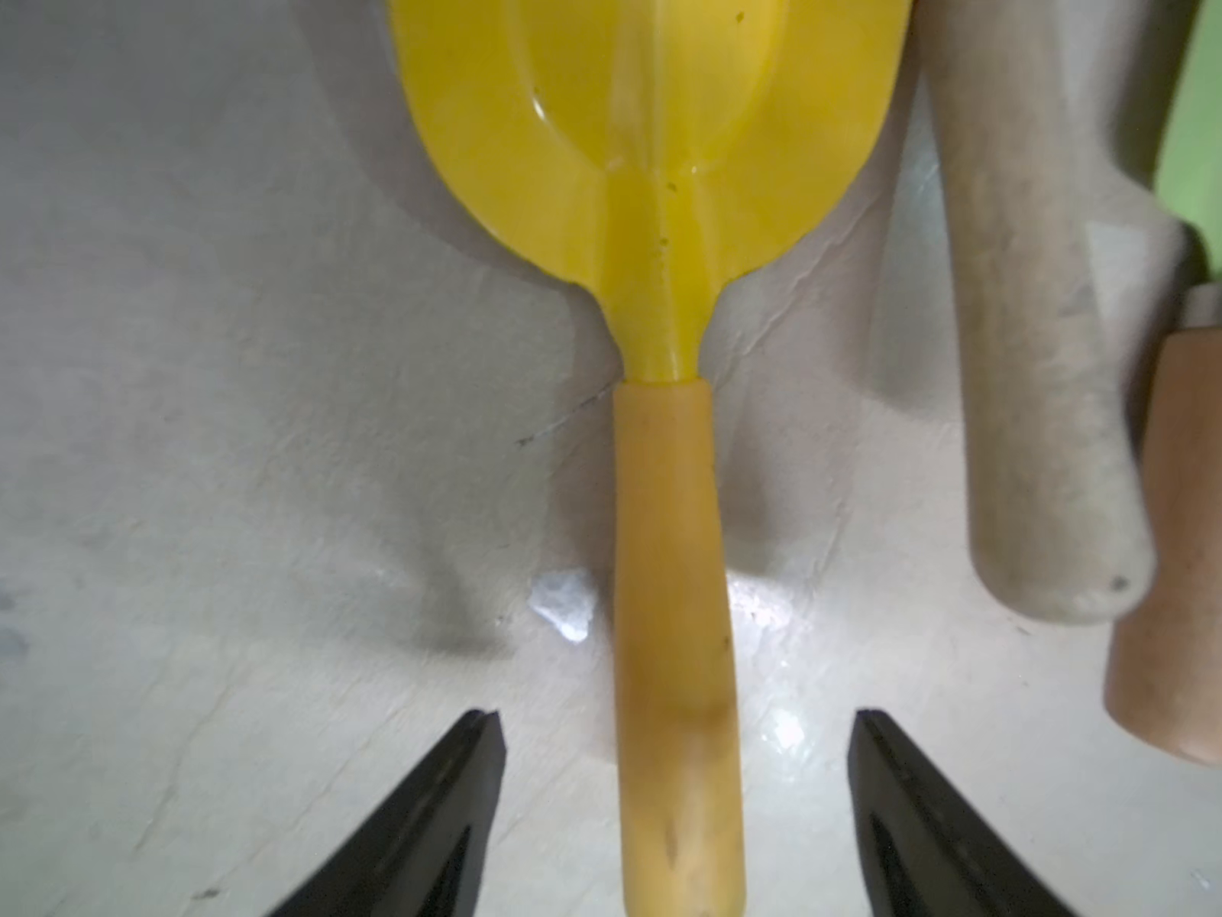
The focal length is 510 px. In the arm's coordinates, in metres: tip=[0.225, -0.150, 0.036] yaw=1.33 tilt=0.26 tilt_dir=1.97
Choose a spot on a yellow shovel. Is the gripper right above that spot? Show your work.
Yellow shovel: pixel (653, 118)
Going straight down, the gripper lands at: (679, 735)
Error right in the picture ≈ -0.001 m
Error up in the picture ≈ 0.098 m
Picture right, in the arm's axes = (cos(yaw), sin(yaw)) = (cos(1.33), sin(1.33)) = (0.238, 0.971)
Picture up, in the arm's axes = (-sin(yaw), cos(yaw)) = (-0.971, 0.238)
Move = error right × picture right + error up × picture up = -0.001 × (0.238, 0.971) + 0.098 × (-0.971, 0.238) = (-0.095, 0.022) m
Target = tip + move = (0.225, -0.150) + (-0.095, 0.022) = (0.130, -0.128) m
Length of the move = √((-0.095)² + 0.022²) = 0.098 m
Lined up (within 0.02 m)? 0.098 ≥ 0.02, so no
